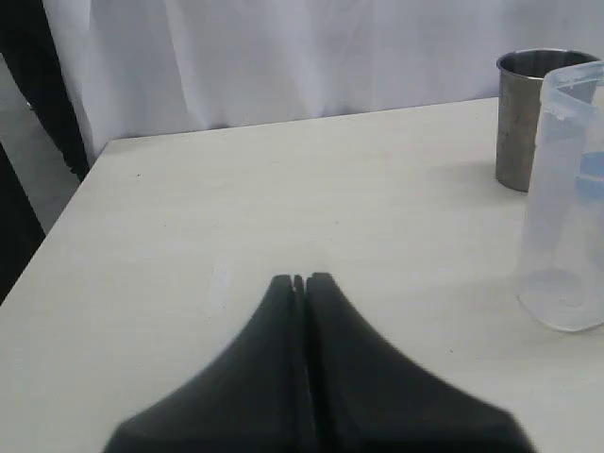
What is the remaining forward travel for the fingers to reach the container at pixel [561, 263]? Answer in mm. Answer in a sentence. The forward distance from the fingertips along the approach axis to the container at pixel [561, 263] is 174 mm.
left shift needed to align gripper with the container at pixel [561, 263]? no
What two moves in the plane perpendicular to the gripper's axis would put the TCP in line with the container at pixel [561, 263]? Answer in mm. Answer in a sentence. The alignment correction needed for the container at pixel [561, 263] in the tool frame is 169 mm right and 72 mm down.
